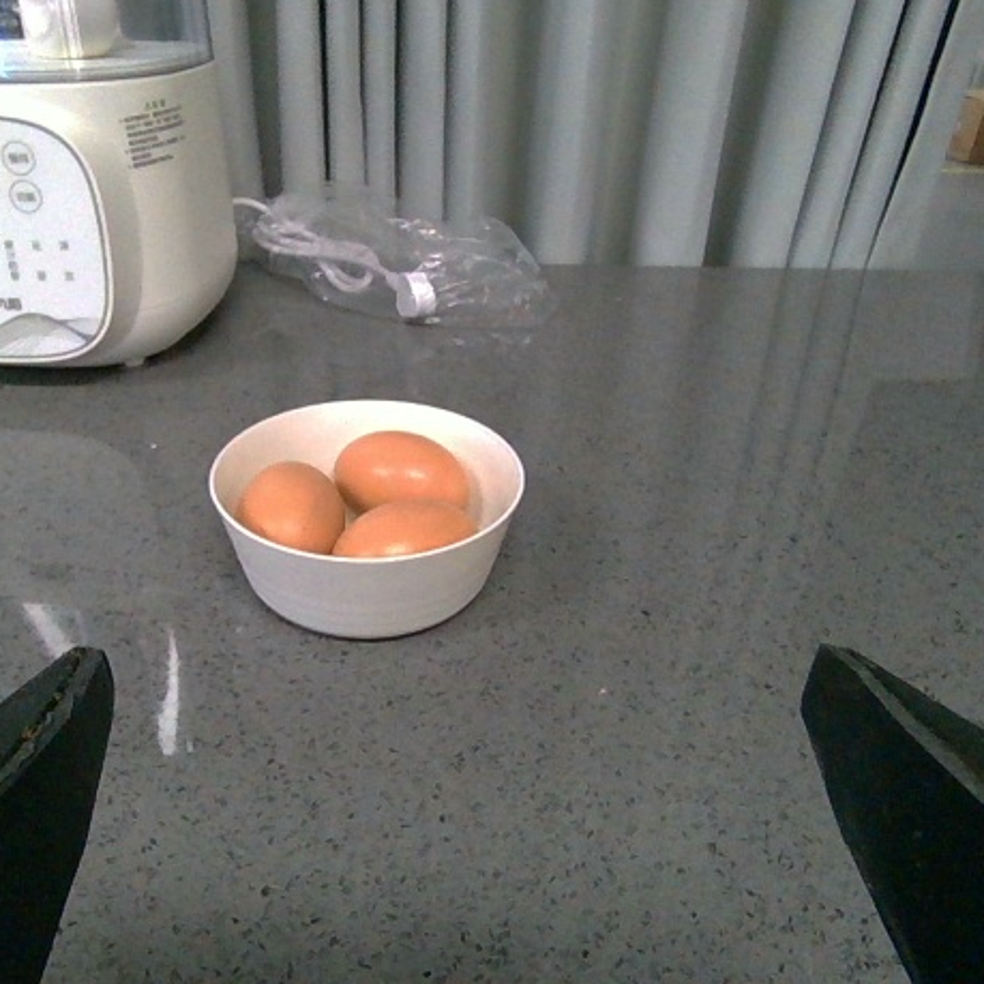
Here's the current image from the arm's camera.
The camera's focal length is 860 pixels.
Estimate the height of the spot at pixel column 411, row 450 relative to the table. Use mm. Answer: 42 mm
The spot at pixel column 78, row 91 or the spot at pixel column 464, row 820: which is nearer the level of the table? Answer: The spot at pixel column 464, row 820
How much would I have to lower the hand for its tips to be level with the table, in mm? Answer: 137 mm
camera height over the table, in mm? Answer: 208 mm
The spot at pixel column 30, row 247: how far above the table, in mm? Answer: 87 mm
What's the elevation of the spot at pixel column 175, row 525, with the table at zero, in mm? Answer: 0 mm
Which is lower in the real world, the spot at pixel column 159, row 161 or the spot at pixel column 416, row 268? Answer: The spot at pixel column 416, row 268
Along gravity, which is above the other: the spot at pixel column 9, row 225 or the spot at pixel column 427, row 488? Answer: The spot at pixel column 9, row 225
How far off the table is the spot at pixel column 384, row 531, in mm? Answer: 42 mm
